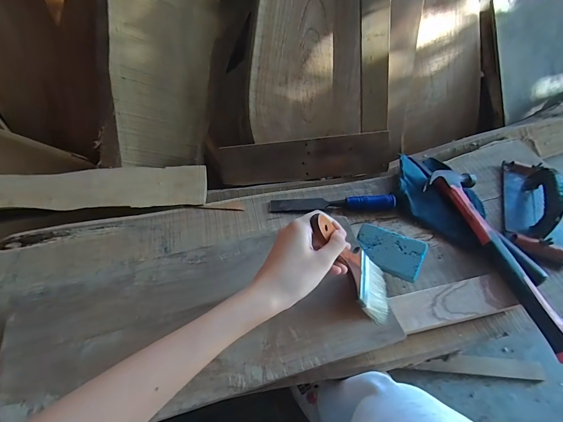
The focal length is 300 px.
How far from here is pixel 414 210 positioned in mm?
540

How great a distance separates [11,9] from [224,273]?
584 millimetres

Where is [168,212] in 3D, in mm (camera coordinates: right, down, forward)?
(-200, 2, 537)

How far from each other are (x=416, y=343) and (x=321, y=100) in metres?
0.463

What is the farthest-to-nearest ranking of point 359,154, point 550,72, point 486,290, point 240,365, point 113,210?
1. point 550,72
2. point 359,154
3. point 113,210
4. point 486,290
5. point 240,365

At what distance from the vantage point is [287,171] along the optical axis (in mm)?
630

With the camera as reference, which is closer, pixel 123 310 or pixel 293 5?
pixel 123 310

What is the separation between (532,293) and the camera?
0.415 meters

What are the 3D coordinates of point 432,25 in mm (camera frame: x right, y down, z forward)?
(349, -430, 705)

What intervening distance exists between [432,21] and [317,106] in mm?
366

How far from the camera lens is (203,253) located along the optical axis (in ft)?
1.466

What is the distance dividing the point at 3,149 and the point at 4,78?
0.141m

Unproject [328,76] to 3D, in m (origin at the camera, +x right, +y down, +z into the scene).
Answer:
(0.094, -0.268, 0.606)

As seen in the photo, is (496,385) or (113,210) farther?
(496,385)

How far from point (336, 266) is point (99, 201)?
433 mm

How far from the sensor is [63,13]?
0.508m

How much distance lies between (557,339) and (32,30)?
0.926 m

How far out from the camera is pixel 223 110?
0.638 metres

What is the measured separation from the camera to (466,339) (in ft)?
1.405

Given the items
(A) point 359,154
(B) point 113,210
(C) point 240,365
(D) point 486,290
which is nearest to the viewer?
(C) point 240,365

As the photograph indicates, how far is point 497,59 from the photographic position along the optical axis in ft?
2.449

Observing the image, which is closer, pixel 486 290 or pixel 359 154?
pixel 486 290

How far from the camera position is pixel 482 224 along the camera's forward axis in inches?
19.35
